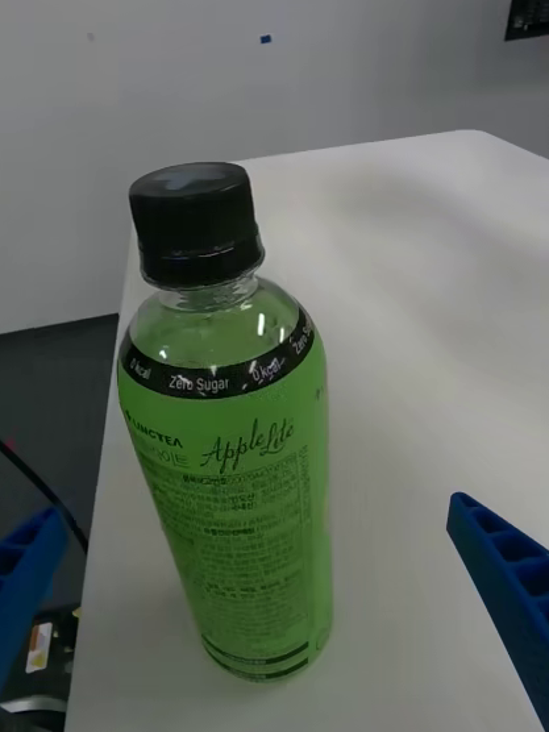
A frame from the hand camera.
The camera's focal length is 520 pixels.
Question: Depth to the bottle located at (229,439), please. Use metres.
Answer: Its depth is about 0.132 metres.

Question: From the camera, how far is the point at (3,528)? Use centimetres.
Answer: Maybe 118.2 centimetres.

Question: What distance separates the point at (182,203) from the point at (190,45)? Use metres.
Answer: roughly 1.612 metres

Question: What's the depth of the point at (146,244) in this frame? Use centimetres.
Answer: I'd estimate 12.2 centimetres.

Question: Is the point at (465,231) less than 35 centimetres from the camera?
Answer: no

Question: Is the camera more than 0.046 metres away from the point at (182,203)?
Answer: yes

